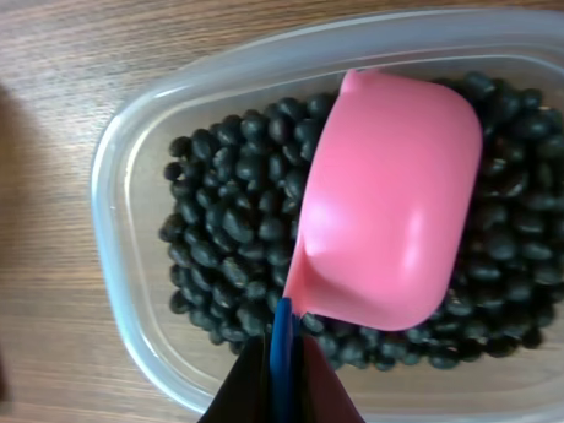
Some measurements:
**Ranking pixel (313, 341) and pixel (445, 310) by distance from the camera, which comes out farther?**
Pixel (445, 310).

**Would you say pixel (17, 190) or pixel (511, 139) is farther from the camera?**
Pixel (17, 190).

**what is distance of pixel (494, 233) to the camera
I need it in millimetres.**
123 mm.

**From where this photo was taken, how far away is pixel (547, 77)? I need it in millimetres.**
150 mm.

